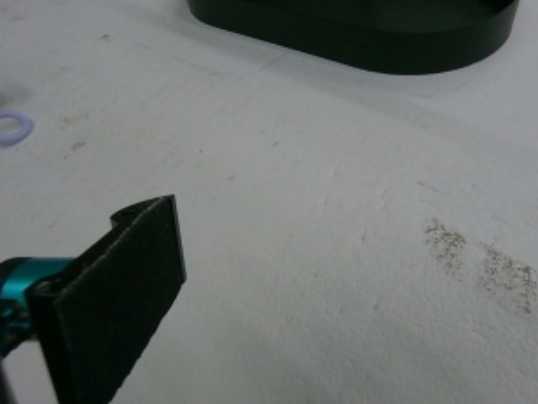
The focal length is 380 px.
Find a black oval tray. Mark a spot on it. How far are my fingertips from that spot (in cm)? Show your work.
Where the fingertips would meet: at (350, 223), depth ≈ 11.2 cm
Black oval tray: at (365, 41), depth ≈ 24.5 cm
Ahead = object depth − fingertip depth = 24.5 − 11.2 = 13.3 cm
Right of the fingertips ≈ 2.1 cm
Down from the fingertips ≈ -10.8 cm
Total distance = √(ahead² + right² + down²) = √(13.3² + 2.1² + (-10.8)²) = 17.3 cm
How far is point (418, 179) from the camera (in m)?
0.192
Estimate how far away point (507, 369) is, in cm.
13.2
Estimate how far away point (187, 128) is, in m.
0.237
